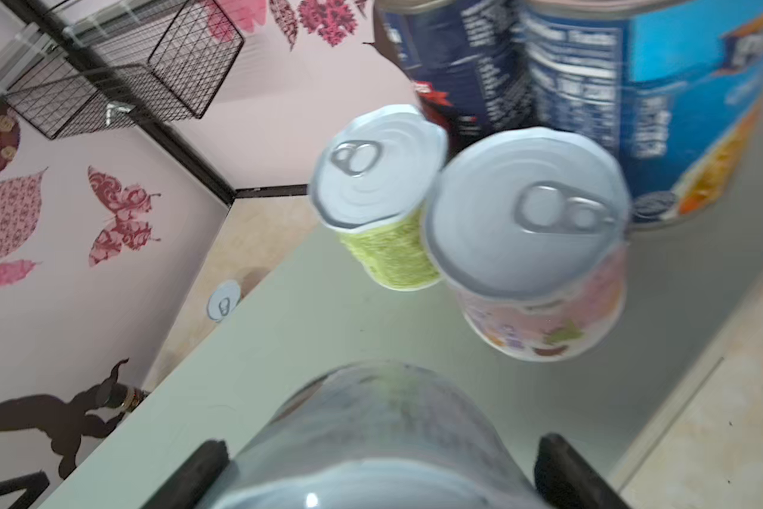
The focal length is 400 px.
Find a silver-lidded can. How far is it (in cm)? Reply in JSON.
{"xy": [527, 203], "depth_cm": 15.4}
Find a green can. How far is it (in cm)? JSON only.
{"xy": [380, 163], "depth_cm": 20.1}
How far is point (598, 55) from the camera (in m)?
0.128
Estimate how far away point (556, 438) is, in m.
0.089
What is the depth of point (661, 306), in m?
0.171
